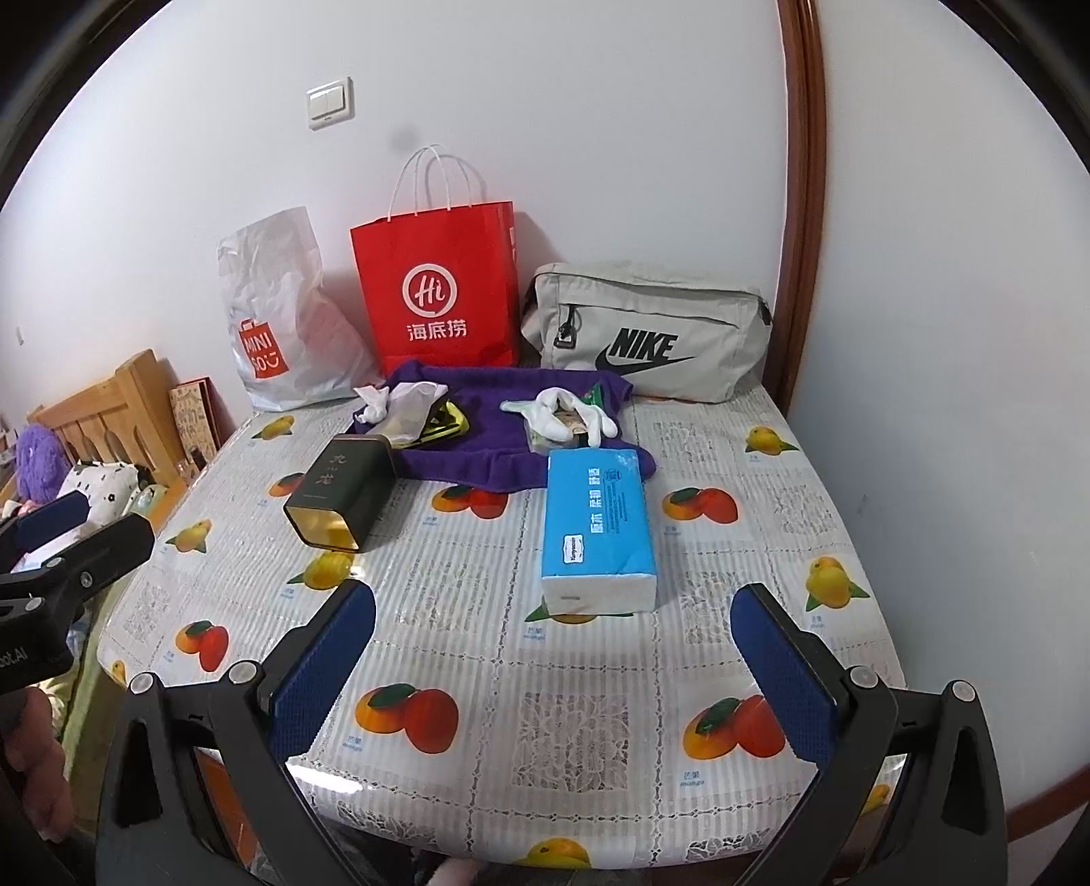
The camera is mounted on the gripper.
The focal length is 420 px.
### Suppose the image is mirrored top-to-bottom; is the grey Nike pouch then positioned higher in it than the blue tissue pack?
no

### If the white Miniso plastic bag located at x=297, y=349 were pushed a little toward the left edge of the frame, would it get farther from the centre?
yes

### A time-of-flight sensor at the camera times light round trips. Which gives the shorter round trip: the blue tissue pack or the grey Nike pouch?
the blue tissue pack

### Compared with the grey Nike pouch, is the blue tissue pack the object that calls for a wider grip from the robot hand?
no

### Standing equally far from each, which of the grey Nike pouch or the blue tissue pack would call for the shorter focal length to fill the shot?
the grey Nike pouch

